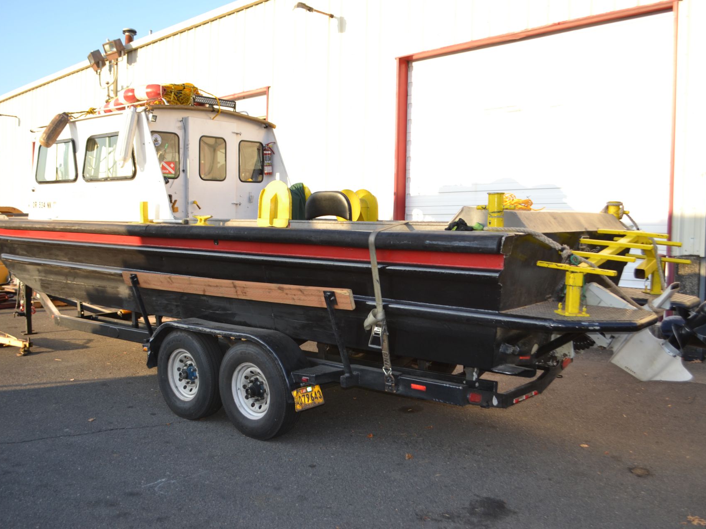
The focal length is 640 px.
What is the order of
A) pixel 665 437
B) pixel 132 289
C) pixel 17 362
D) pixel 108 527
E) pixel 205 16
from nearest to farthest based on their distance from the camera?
pixel 108 527 → pixel 665 437 → pixel 132 289 → pixel 17 362 → pixel 205 16

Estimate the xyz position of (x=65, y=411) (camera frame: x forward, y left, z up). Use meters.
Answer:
(5.13, 2.34, -1.20)

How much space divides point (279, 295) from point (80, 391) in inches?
98.8

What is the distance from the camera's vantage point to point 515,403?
13.0 feet

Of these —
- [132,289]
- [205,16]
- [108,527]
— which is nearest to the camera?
[108,527]

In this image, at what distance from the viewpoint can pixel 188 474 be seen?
13.0 ft

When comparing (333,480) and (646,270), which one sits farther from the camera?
(646,270)

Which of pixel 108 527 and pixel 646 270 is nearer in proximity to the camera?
pixel 108 527

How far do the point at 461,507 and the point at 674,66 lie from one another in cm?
599

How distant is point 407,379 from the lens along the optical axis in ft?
13.6

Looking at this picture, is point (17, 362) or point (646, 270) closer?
point (646, 270)

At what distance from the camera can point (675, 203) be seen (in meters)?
7.31

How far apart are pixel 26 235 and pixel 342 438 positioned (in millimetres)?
4128

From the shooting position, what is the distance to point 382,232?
13.1 feet

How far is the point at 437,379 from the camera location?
4.20 meters

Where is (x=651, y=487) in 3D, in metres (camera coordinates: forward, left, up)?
(3.89, -1.80, -1.35)

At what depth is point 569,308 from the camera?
3.66 meters

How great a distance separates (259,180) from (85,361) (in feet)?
9.04

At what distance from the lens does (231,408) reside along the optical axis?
4672 millimetres

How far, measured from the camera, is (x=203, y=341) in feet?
15.9

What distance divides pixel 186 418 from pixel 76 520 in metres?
1.66

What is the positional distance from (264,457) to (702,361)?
5336 mm

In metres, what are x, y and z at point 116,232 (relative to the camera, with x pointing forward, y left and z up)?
(5.44, 2.03, 0.27)
